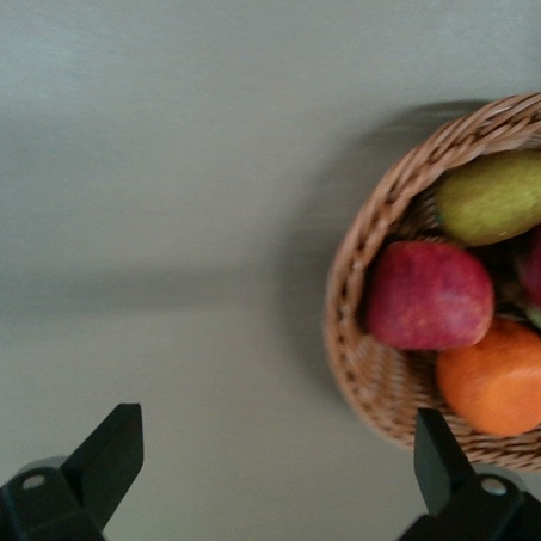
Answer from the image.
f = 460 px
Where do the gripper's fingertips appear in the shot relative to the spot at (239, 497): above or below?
above

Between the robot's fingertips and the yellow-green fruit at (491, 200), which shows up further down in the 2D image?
the robot's fingertips

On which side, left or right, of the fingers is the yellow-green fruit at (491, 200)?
right

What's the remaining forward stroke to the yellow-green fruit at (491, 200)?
8 cm

